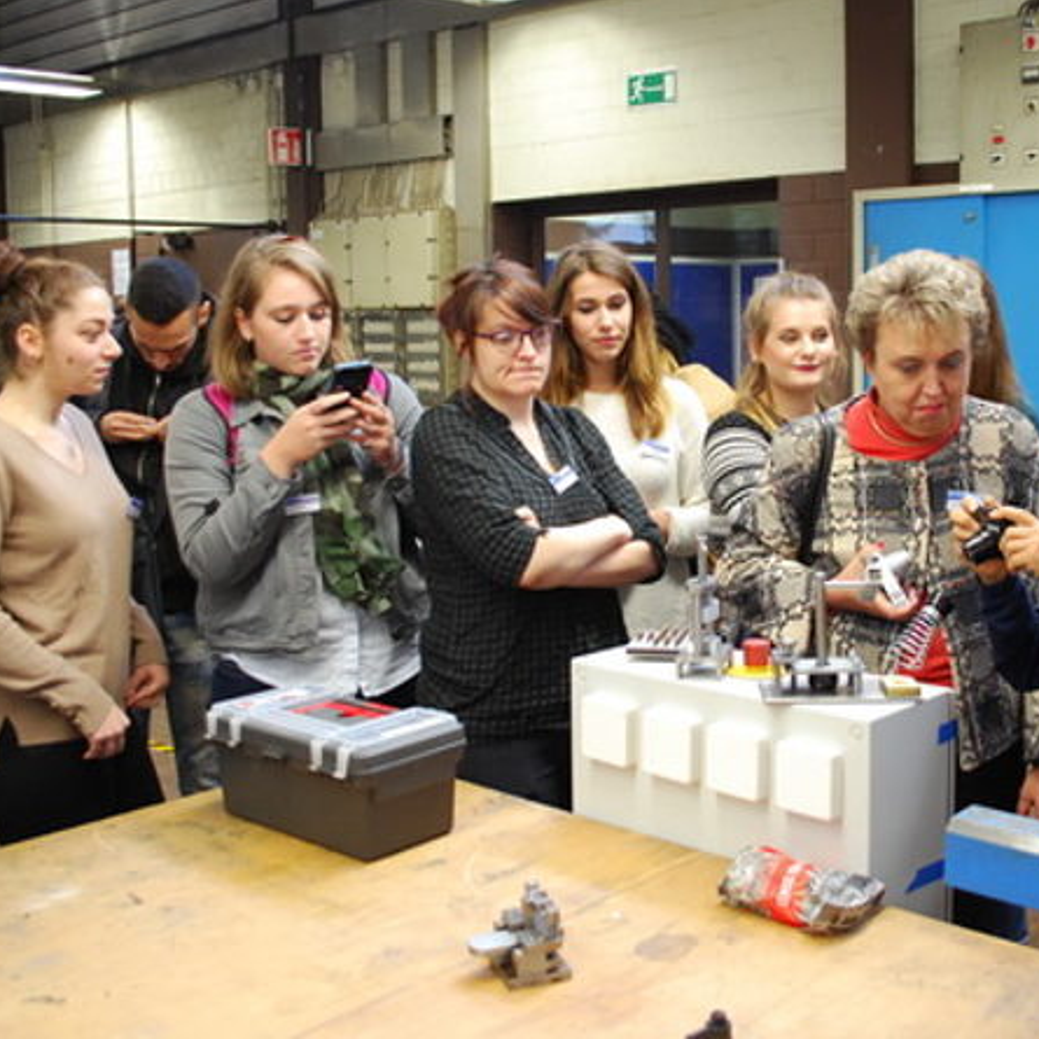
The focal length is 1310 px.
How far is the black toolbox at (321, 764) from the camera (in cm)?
162.3
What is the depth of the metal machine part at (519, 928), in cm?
128.1
